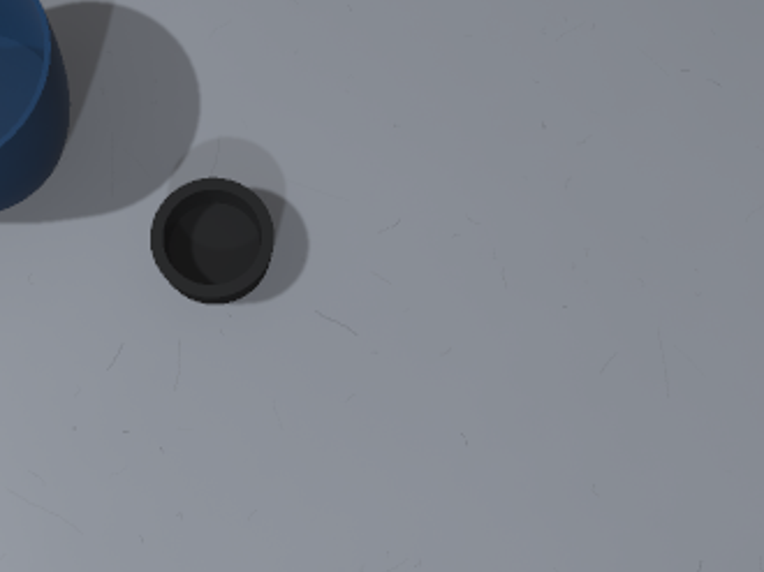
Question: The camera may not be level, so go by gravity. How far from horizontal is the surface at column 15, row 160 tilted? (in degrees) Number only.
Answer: 88

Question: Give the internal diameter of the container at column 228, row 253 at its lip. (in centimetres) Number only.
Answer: 2.9

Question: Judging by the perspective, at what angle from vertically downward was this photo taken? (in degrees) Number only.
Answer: 14

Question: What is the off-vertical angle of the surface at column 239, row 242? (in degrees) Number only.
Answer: 90

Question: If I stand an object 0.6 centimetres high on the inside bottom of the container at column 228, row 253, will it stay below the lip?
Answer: Yes

